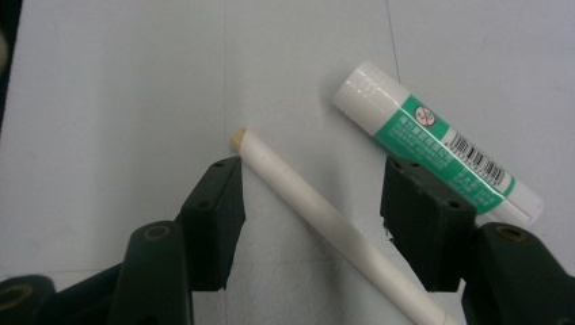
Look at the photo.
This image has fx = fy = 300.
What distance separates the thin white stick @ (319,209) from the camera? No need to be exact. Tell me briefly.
131 mm, roughly.
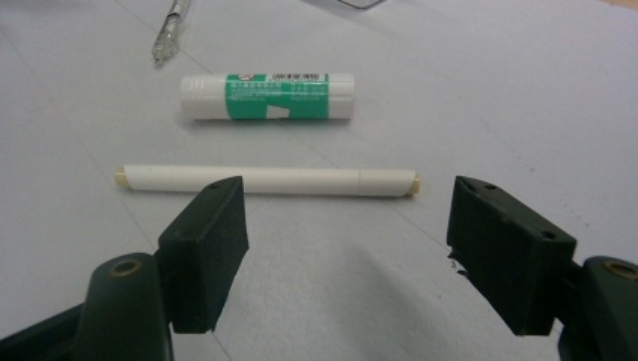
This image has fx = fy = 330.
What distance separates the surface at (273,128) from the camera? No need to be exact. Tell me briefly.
193 mm, roughly.
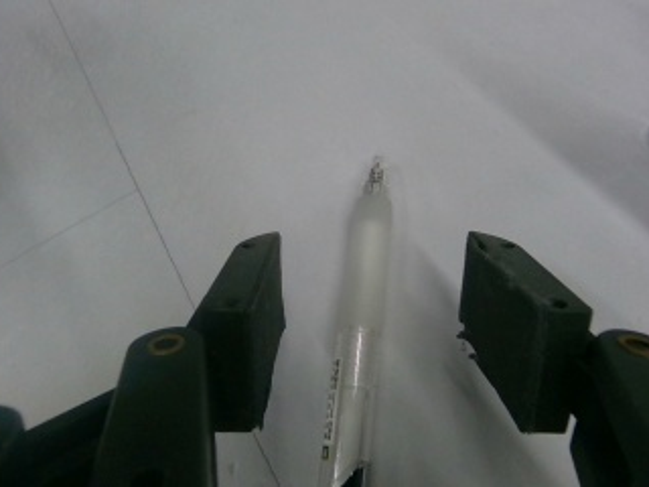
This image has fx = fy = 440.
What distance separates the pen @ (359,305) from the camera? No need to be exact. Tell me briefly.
122 mm, roughly.
